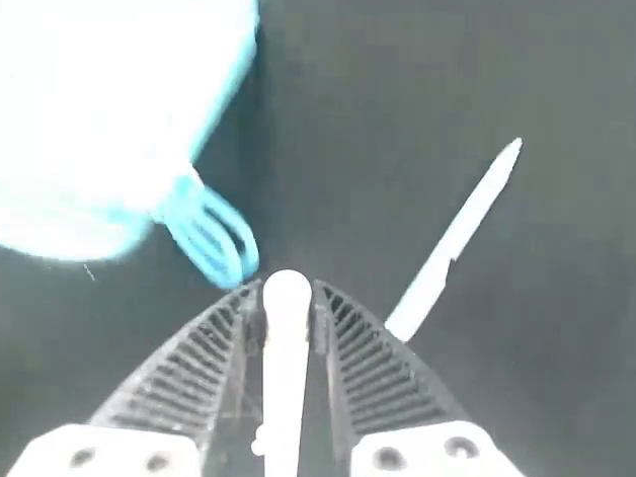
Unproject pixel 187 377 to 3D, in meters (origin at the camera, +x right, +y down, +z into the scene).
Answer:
(-0.026, 0.028, 0.093)

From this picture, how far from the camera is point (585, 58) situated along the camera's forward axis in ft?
0.953

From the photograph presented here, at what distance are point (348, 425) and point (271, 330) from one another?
1.84 inches

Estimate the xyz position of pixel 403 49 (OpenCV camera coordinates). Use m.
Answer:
(0.052, -0.115, 0.279)

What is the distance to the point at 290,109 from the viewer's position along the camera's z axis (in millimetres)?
269

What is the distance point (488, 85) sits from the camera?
282 mm

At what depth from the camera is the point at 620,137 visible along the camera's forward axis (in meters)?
0.288

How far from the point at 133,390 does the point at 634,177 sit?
31.1 centimetres

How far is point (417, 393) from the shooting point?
0.298ft

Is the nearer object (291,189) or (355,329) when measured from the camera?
(355,329)

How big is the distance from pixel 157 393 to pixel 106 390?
7.20 inches

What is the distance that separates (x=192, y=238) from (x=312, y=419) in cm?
11.8

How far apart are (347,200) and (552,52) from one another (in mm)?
161

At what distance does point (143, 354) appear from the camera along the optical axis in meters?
0.248

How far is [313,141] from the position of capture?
26.9 centimetres

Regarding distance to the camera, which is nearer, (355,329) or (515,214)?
(355,329)

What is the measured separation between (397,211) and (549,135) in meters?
0.107

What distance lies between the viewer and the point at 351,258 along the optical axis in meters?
0.264

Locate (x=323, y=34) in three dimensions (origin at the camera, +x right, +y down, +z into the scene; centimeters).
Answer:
(0.3, -12.2, 27.5)

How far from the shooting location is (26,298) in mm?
244
